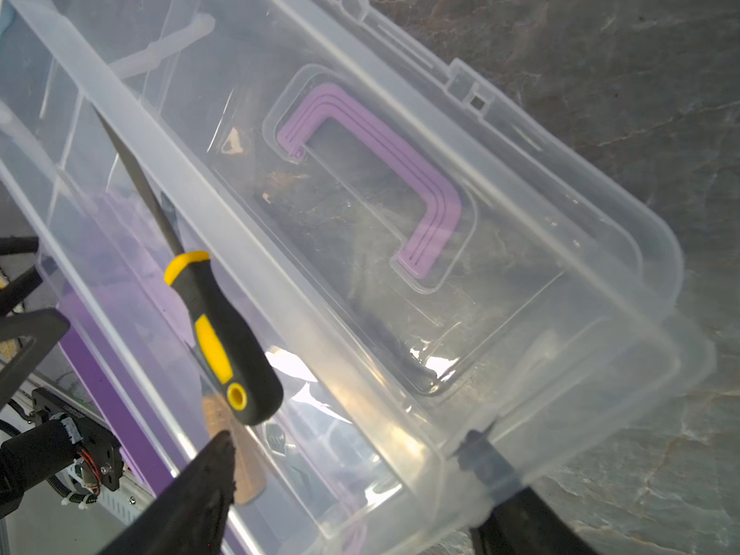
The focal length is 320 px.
Along the viewing direction, how far away is point 187,511, in inches? Round it. Answer in a sentence. The depth is 3 inches.
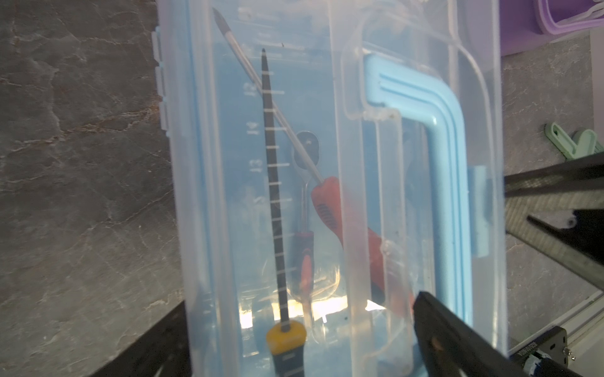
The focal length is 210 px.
Along the viewing direction, how far away is point 458,328, in inches? Round it. Answer in a sentence. The depth is 3 inches.
